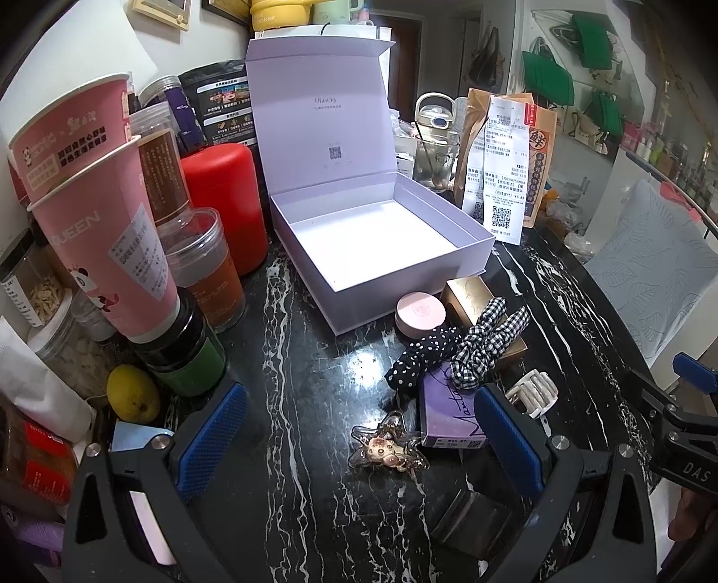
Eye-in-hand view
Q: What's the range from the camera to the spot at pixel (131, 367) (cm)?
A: 18 cm
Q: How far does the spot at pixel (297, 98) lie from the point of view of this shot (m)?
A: 0.31 m
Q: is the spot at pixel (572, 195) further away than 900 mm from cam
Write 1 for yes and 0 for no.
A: 1
